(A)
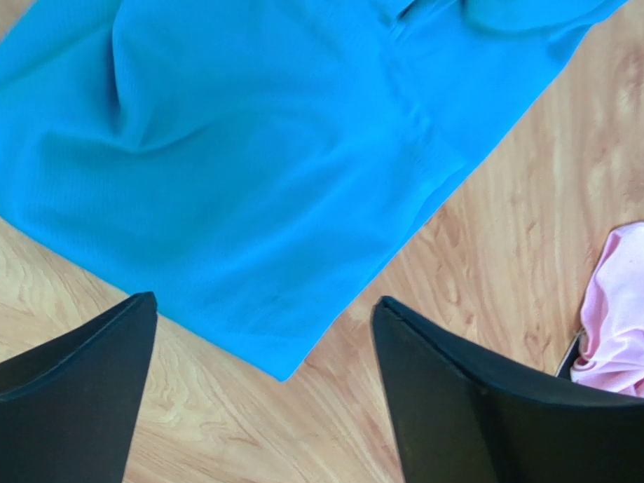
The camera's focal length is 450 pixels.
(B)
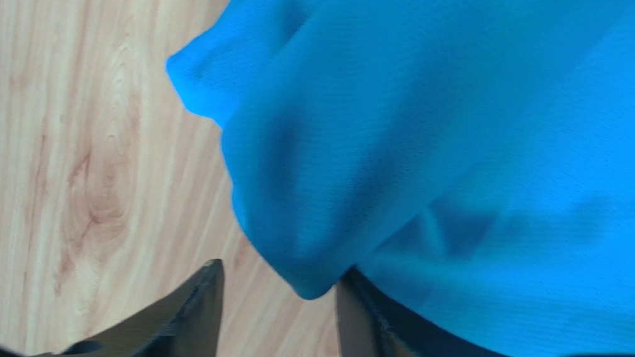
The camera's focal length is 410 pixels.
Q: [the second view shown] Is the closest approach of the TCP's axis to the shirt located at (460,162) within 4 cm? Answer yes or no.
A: no
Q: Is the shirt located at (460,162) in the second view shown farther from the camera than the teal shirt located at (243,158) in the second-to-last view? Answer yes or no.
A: no
